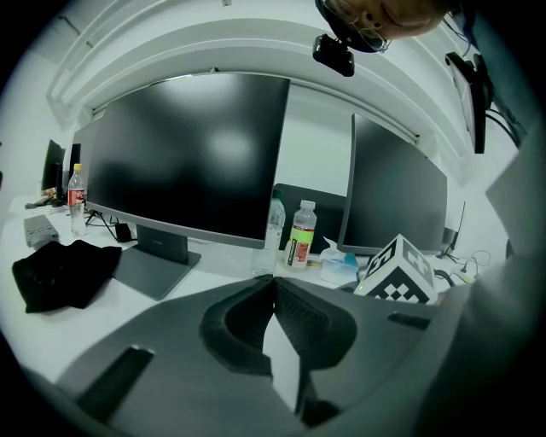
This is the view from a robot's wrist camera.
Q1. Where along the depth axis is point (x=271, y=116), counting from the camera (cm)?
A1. The depth is 17.7 cm.

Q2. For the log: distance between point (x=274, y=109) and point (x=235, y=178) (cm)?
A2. About 13.2 cm.

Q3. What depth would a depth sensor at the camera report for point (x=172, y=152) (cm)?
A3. It's 17.2 cm away.

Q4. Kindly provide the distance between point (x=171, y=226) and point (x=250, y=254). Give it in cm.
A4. ~26.3 cm

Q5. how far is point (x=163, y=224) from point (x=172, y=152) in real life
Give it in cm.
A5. It's about 12.6 cm.

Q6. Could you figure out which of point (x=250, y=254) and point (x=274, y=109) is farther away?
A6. Point (x=250, y=254), by depth.

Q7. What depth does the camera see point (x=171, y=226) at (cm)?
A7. Roughly 18.6 cm from the viewpoint.

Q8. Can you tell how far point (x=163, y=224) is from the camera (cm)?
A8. Point (x=163, y=224) sits about 18.5 cm away.

